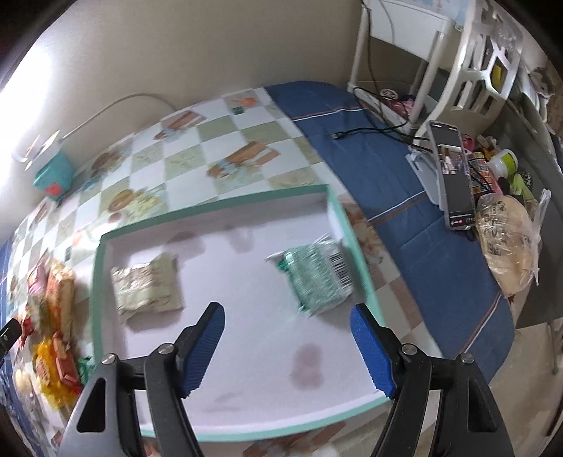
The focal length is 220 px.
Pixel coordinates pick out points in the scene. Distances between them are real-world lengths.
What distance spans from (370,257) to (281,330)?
0.12m

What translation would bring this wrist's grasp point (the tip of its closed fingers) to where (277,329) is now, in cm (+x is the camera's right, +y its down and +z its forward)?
(-0.8, 3.9, 6.1)

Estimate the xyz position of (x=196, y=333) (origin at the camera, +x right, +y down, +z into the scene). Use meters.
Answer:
(-0.036, 0.035, 0.079)

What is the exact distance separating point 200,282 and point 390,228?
0.739 ft

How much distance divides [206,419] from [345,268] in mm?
199

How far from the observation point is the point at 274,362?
0.581 feet

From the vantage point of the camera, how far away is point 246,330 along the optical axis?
0.19 m

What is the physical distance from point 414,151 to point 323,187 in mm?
208

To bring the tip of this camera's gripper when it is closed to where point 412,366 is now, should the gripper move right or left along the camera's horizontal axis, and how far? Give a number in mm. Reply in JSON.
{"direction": "right", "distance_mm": 43}

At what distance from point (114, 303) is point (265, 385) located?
0.19 meters

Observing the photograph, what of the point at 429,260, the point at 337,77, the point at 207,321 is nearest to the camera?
the point at 207,321

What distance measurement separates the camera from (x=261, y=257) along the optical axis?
21.9 cm

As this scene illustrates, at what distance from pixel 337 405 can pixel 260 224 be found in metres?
0.20

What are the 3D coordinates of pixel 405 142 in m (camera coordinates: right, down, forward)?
(0.218, -0.191, 0.316)

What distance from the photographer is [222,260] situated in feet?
0.71

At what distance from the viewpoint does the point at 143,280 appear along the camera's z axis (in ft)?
0.60

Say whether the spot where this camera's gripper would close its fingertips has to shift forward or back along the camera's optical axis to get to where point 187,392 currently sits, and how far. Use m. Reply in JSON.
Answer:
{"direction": "back", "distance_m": 0.073}

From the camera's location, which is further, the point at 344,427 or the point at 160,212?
the point at 160,212

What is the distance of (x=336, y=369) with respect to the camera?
175 mm

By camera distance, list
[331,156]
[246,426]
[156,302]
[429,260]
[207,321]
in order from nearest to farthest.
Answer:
[207,321] → [246,426] → [156,302] → [429,260] → [331,156]

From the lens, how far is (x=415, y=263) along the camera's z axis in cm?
22.3

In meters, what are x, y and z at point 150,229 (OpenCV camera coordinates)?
(-0.153, -0.021, 0.210)

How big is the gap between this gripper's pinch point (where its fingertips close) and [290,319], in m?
0.07

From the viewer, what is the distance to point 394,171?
28.4 cm

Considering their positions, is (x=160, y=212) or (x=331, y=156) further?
(x=331, y=156)

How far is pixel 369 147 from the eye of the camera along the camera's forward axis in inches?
11.95

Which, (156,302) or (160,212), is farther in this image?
(160,212)
